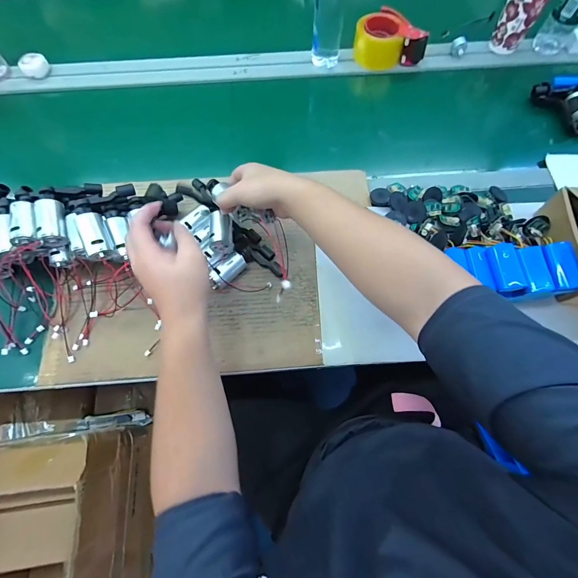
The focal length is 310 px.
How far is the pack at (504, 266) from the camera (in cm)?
45.2
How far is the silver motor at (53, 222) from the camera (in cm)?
44.9
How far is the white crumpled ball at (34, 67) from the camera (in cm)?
70.3
